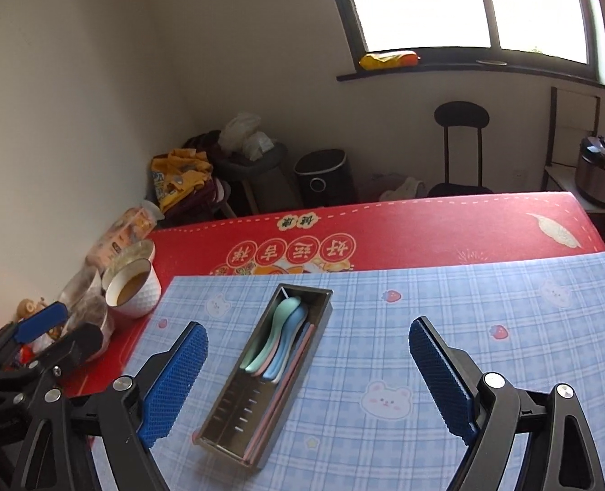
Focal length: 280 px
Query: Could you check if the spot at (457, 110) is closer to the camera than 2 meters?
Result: yes
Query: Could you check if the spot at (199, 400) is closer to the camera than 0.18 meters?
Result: no
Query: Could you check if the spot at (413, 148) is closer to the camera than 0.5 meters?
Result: no
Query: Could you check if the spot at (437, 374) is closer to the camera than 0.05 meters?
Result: no
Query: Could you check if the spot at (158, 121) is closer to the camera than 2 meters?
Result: yes
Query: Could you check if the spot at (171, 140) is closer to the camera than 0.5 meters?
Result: no
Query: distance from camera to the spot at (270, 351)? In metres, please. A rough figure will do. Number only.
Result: 0.40
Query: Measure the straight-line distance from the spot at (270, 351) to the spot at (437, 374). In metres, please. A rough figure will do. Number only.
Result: 0.35
